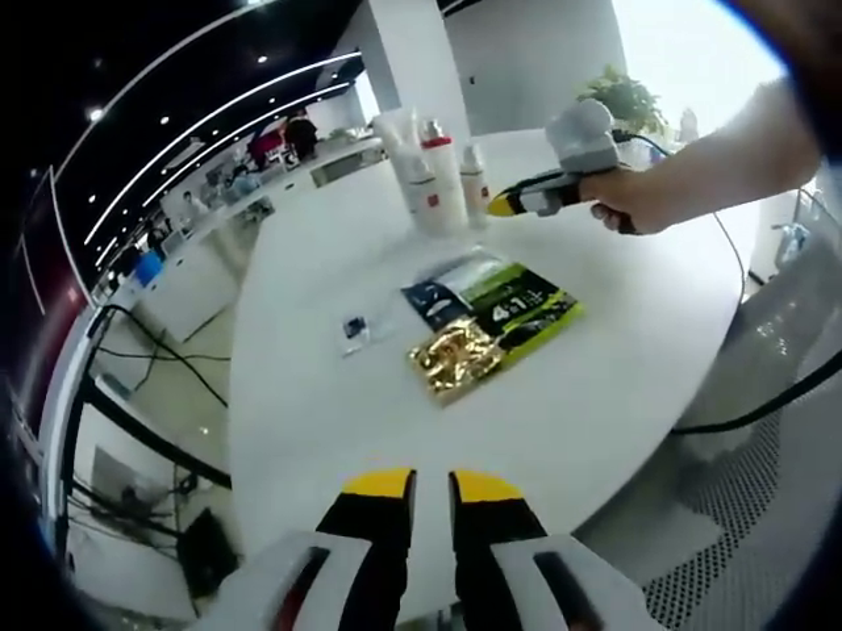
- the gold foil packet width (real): 6 cm
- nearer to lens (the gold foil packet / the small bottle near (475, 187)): the gold foil packet
